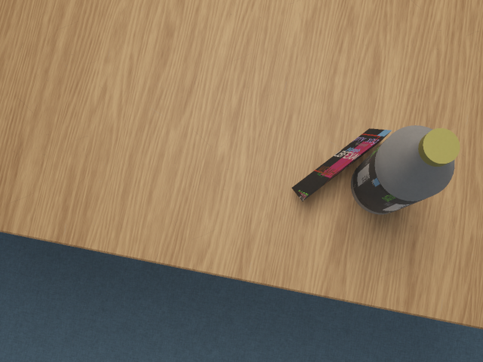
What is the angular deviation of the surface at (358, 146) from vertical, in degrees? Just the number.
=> 21
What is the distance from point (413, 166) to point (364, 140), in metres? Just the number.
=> 0.169
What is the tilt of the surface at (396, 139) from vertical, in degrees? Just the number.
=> 27
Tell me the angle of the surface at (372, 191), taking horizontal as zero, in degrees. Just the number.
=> 90
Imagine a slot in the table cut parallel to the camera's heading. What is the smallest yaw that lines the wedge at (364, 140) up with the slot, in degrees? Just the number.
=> 58
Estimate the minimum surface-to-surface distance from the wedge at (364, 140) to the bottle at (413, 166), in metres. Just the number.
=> 0.007
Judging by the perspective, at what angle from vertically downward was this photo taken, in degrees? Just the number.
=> 9
